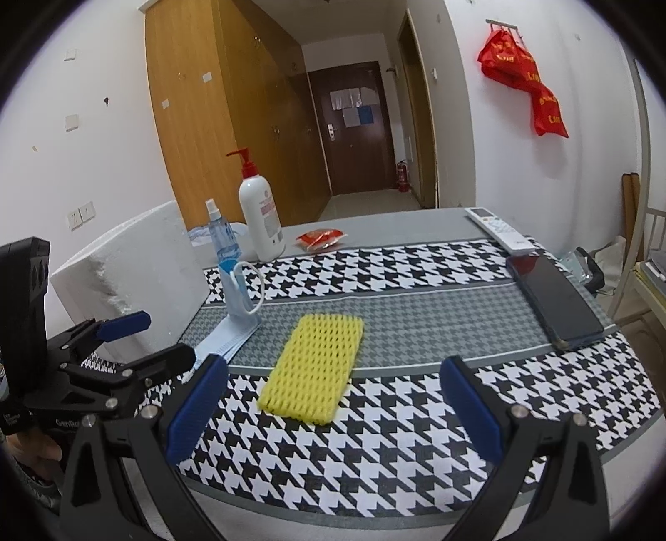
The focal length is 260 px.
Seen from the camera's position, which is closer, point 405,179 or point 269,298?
point 269,298

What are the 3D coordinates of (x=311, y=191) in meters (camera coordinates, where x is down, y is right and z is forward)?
(-1.038, -0.252, 2.751)

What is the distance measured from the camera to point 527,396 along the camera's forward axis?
14.5 cm

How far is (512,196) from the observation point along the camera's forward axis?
107.4 centimetres

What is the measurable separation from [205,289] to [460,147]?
145.8 cm

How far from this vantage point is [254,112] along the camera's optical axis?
1.418 meters

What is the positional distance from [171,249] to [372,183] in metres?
3.771

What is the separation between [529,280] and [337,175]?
3.805m

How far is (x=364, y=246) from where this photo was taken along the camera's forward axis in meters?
0.410

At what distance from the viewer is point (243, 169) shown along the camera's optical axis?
1.204 feet

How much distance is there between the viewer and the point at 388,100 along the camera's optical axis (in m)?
2.915

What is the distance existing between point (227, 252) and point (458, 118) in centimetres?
138.0

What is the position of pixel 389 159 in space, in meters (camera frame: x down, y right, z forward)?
(-1.838, 0.838, 3.422)

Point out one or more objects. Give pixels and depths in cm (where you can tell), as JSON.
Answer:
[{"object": "small blue spray bottle", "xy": [222, 232], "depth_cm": 45.3}, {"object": "white remote control", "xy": [497, 229], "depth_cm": 34.7}, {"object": "black-and-white houndstooth cloth", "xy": [416, 436], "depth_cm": 14.9}, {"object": "dark smartphone", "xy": [553, 300]}, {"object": "red snack packet", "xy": [320, 239], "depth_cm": 41.5}]

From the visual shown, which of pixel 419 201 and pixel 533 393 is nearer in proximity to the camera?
pixel 533 393

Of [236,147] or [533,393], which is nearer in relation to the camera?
[533,393]

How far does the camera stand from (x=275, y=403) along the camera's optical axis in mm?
184

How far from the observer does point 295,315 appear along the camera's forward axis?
295mm
